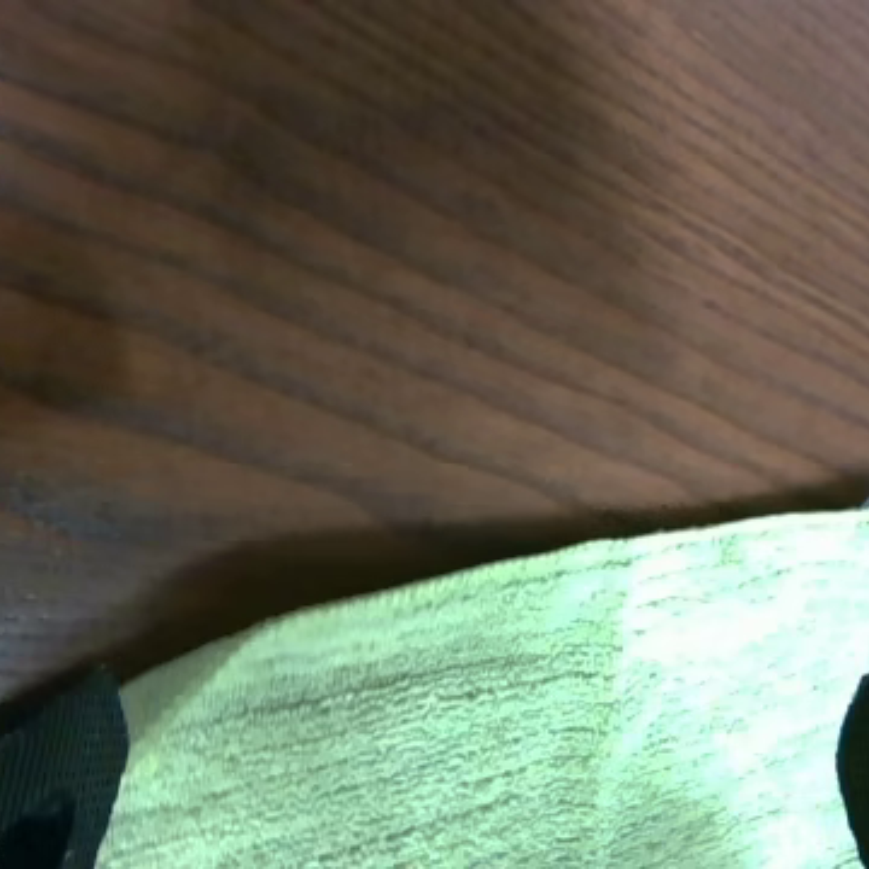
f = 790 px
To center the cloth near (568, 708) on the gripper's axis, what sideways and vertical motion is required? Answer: 2 centimetres to the right, 6 centimetres down.
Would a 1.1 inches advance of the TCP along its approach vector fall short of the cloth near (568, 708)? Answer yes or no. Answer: yes
